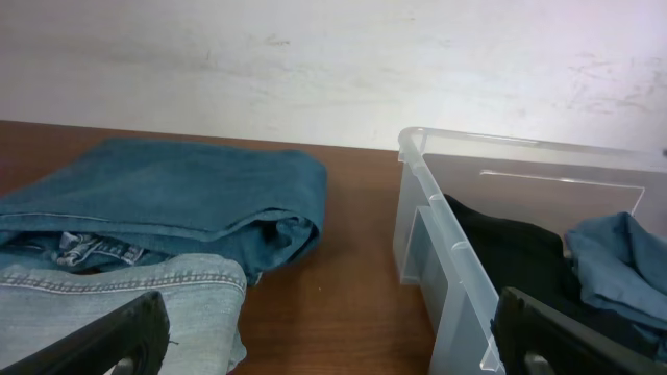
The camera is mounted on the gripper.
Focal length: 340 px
[request] If someone slid the container at column 547, row 183 over to the black garment at column 517, row 248, would it travel up or down in the frame?
[reply] down
[request] To line the gripper up with the black garment at column 517, row 248 along the image's horizontal axis, should it move left or right?
[reply] right
[request] Which lateral direction should the end effector move to line up with the container at column 547, row 183?
[reply] right
[request] Determine whether the blue garment at column 170, row 198 lies to the right or left of the gripper in image coordinates.
[reply] left
